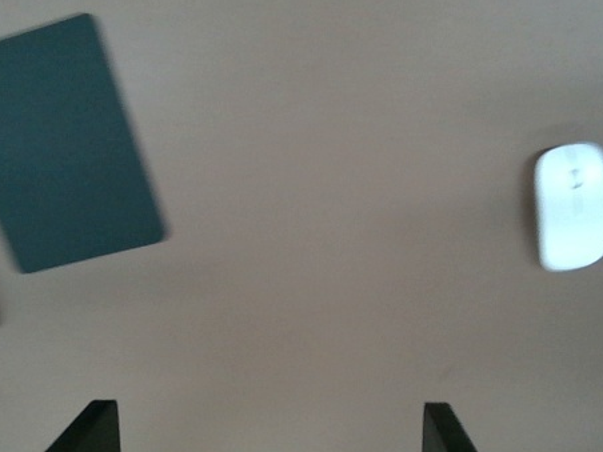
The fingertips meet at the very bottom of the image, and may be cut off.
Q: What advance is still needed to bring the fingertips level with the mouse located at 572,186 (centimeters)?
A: Approx. 27.1 centimeters.
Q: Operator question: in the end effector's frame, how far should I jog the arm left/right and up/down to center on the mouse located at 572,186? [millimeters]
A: Move the gripper 234 millimeters right and 80 millimeters up.
